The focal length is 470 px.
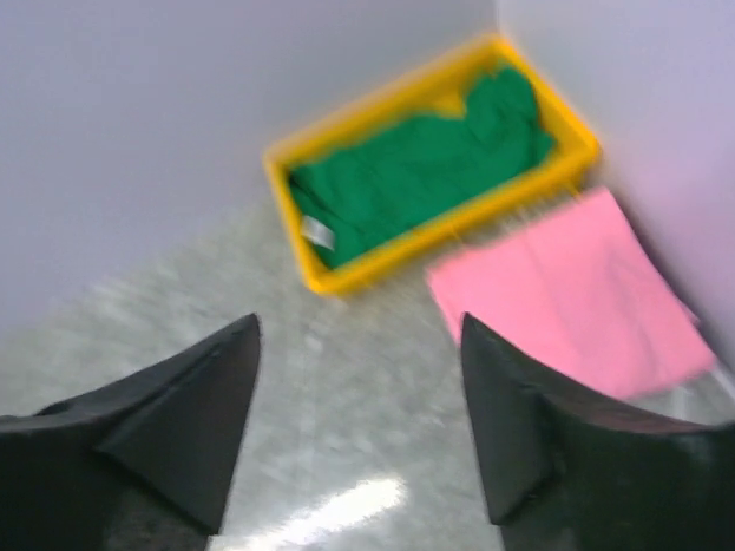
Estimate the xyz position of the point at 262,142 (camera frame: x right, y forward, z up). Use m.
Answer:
(-0.149, 0.656, 0.189)

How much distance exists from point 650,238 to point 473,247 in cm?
19.5

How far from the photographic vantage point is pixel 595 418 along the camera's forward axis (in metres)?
0.069

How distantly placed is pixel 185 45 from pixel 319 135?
0.671 ft

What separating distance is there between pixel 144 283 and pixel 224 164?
23.8 cm

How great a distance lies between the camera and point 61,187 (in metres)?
0.609

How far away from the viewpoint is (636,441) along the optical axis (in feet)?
0.156

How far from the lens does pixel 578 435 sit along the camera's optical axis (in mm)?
62

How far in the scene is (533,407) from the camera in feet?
0.257

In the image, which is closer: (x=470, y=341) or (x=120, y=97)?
(x=470, y=341)

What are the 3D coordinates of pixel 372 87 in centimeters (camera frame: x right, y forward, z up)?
(0.7, 64.4, 26.3)

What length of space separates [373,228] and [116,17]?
360 mm

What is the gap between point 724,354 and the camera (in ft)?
1.517

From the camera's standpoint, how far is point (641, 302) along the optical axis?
0.465m

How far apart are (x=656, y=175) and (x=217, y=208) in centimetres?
58.9

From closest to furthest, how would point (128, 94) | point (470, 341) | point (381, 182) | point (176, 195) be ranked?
point (470, 341) → point (128, 94) → point (381, 182) → point (176, 195)

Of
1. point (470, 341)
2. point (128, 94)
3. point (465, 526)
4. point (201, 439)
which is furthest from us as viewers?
point (128, 94)

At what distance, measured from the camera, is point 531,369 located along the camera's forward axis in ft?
0.318

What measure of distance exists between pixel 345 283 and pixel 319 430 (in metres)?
0.173

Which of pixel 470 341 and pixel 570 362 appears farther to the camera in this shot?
pixel 570 362

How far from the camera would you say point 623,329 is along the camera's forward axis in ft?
1.511

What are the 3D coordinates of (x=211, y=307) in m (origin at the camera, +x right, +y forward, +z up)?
(-0.224, 0.670, -0.046)

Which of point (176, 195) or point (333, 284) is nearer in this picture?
point (333, 284)
